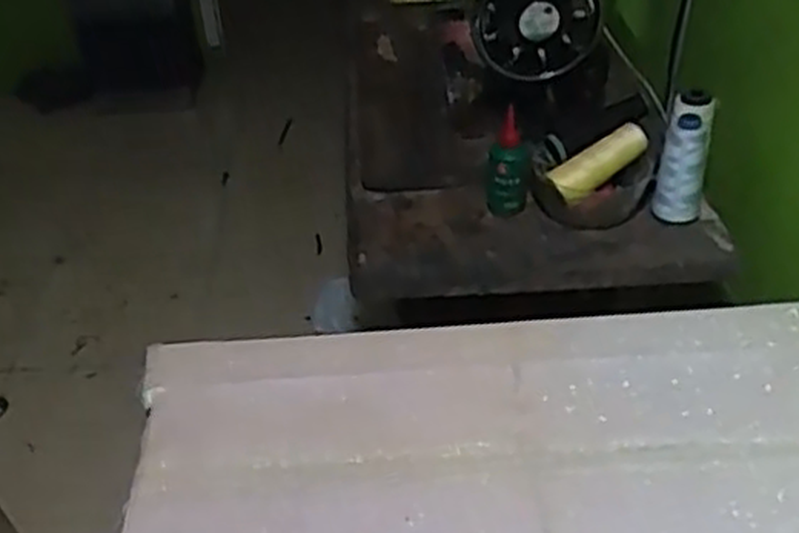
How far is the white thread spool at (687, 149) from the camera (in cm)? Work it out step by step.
Endpoints: (693, 89), (673, 224)
Physical size: about 14.1 cm
Apparent size = sqrt((693 - 673)^2 + (224 - 89)^2) = 136 px
Focal length: about 910 px
Depth = focal length * physical size / apparent size = 910 * 14.1 / 136 = 94.3 cm
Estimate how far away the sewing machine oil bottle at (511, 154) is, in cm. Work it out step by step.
Endpoints: (513, 106), (501, 217)
Physical size: about 11.9 cm
Apparent size = sqrt((513 - 501)^2 + (217 - 106)^2) = 112 px
Depth = focal length * physical size / apparent size = 910 * 11.9 / 112 = 96.7 cm
